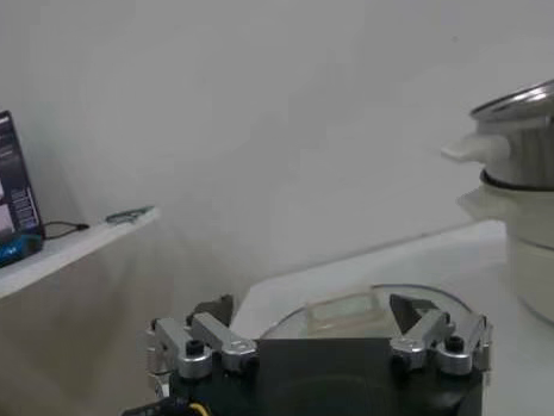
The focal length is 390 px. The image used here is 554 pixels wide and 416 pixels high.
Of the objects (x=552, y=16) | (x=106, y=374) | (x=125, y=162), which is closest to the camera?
(x=552, y=16)

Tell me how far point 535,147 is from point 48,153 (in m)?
0.88

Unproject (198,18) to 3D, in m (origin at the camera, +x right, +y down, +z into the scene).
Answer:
(-0.145, -0.350, 0.729)

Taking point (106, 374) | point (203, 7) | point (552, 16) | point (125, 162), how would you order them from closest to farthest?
point (552, 16) → point (203, 7) → point (125, 162) → point (106, 374)

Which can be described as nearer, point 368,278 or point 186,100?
point 368,278

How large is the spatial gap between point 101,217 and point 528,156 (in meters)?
0.80

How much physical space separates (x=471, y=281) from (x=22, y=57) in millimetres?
930

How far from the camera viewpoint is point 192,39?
29.09 inches

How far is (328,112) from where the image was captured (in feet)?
2.35

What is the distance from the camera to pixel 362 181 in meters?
0.73

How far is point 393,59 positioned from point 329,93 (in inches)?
4.93

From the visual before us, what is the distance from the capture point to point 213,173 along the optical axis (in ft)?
2.58

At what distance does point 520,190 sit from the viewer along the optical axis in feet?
1.11

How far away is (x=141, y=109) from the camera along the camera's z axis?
0.79 meters

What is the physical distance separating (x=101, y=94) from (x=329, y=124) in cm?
46.1

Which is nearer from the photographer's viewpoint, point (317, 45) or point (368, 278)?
point (368, 278)

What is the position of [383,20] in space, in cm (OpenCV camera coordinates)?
(18.3, -32.2, 66.7)

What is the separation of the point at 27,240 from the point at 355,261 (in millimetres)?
519

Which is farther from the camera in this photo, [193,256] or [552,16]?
[193,256]

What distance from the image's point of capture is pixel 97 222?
85.9 cm

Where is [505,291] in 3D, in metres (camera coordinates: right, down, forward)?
(0.278, 0.101, 0.461)

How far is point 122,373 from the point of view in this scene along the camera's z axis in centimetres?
93.0

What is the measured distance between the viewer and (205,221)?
811 millimetres
